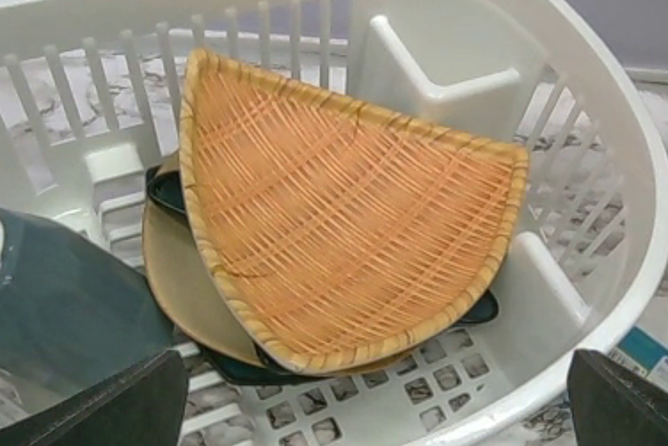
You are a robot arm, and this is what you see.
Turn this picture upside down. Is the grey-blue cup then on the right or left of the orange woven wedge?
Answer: right
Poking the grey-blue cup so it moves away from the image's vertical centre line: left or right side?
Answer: right
